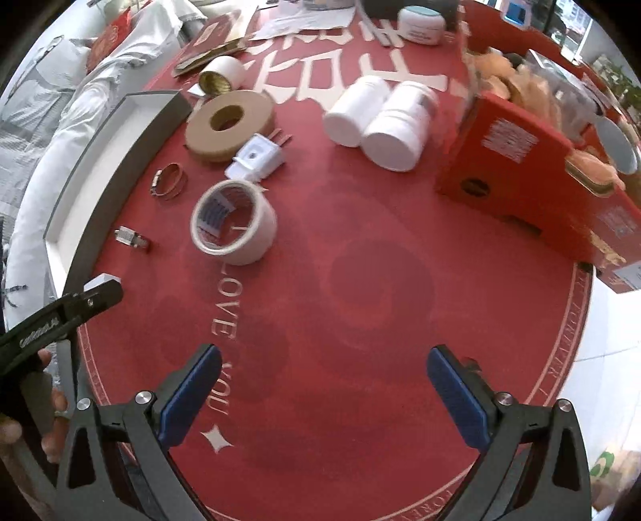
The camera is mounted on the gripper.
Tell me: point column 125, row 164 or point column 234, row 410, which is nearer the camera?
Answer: point column 234, row 410
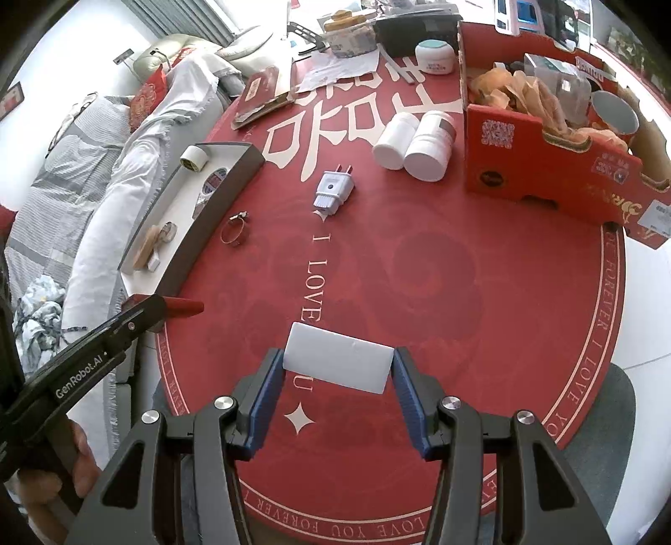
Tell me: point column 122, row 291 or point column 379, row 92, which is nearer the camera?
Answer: point column 379, row 92
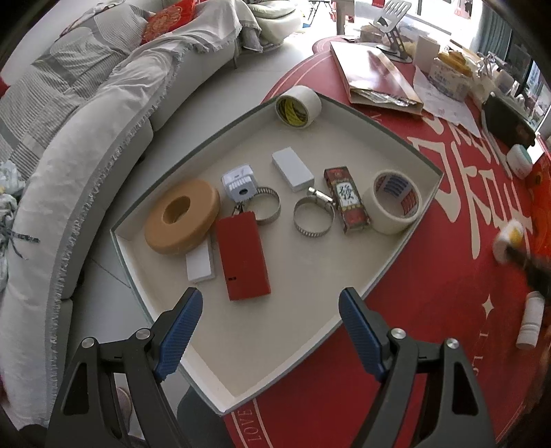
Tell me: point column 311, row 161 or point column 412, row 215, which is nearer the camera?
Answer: point column 412, row 215
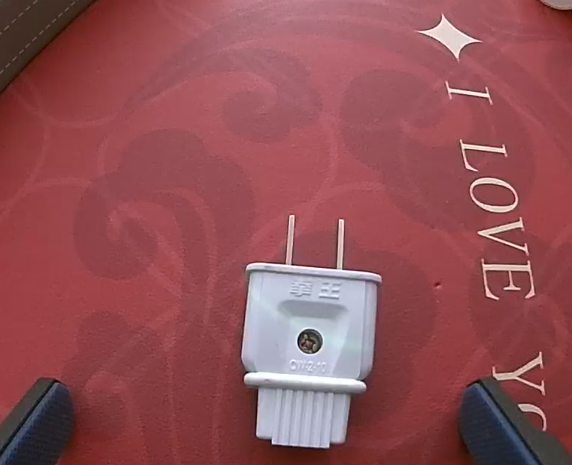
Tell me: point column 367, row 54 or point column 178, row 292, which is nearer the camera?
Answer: point column 178, row 292
